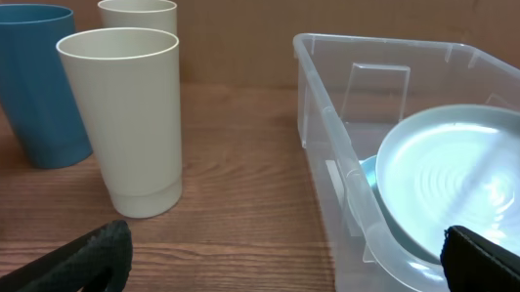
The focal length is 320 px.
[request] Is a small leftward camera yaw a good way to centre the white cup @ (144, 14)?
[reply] Yes.
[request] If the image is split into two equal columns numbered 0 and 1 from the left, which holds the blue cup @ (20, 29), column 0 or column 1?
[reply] Column 0.
